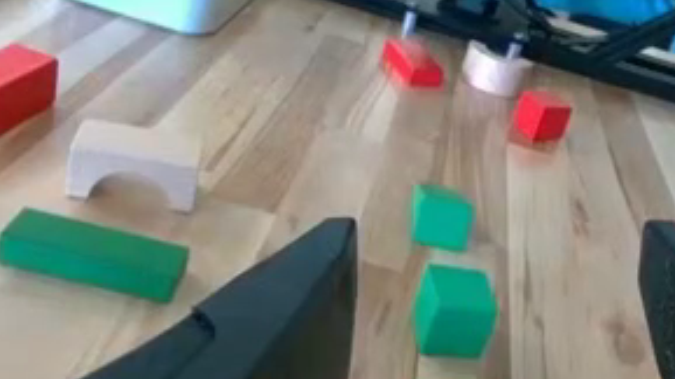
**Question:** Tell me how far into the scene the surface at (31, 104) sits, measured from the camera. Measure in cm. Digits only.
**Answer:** 44.9

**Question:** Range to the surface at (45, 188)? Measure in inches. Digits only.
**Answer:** 15.9

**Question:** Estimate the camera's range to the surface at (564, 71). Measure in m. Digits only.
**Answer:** 0.738

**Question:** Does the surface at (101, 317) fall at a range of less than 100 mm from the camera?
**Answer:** No

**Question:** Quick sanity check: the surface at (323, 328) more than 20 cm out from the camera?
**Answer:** No

